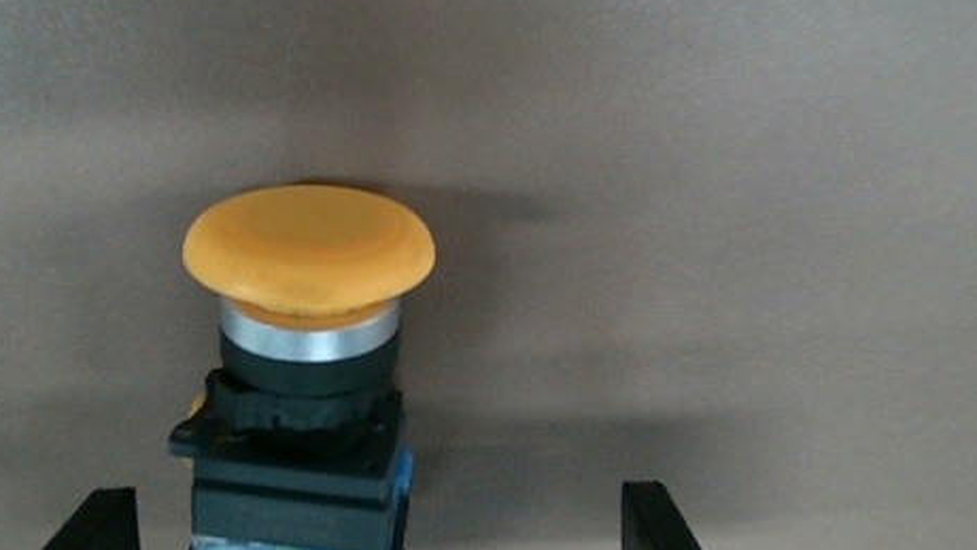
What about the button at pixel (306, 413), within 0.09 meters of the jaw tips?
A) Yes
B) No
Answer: A)
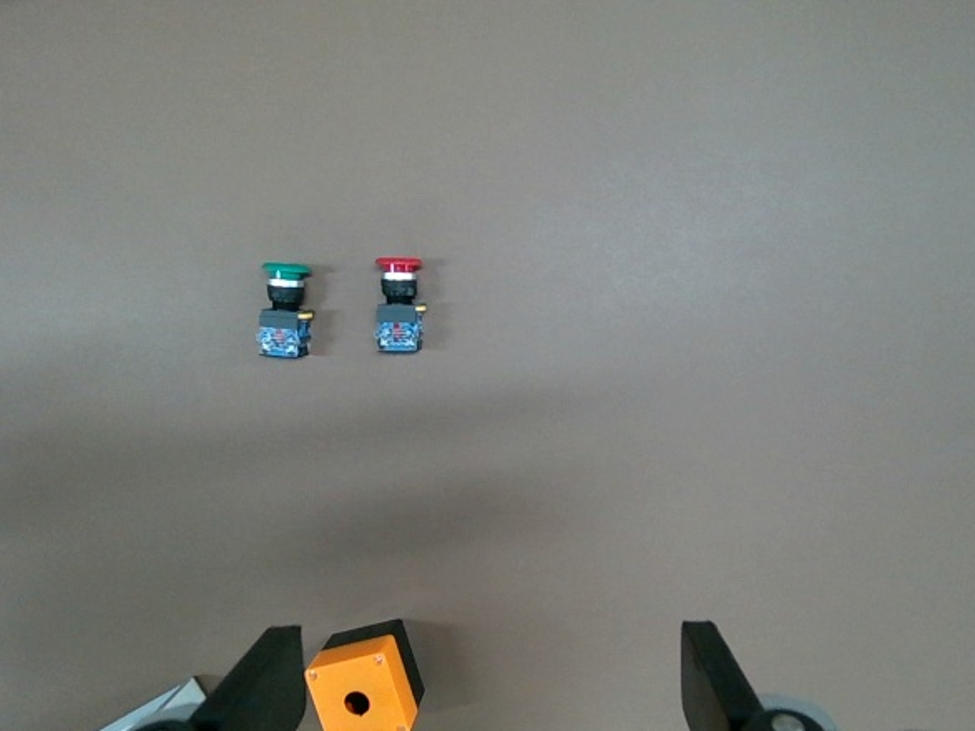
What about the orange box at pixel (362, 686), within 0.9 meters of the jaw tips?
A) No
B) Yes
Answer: B)
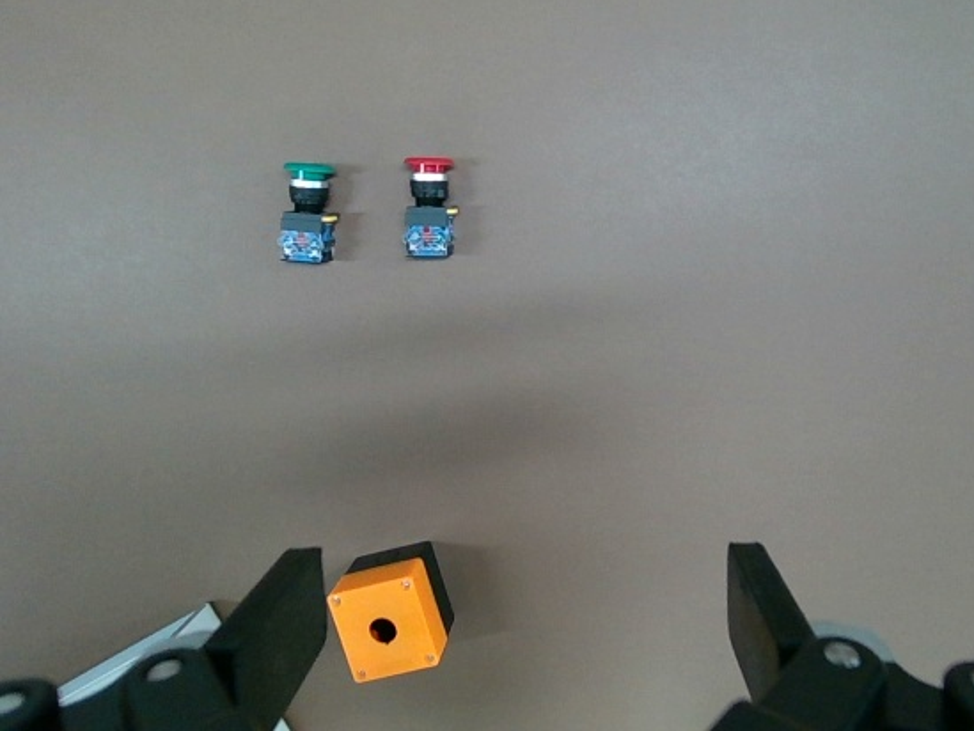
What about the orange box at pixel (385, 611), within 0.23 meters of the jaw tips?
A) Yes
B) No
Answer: B)
